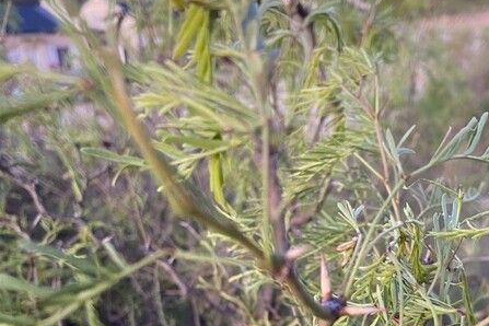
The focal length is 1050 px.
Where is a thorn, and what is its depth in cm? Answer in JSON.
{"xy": [325, 280], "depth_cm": 34.2}
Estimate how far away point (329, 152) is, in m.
0.423
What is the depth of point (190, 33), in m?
0.319
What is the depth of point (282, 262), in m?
0.316
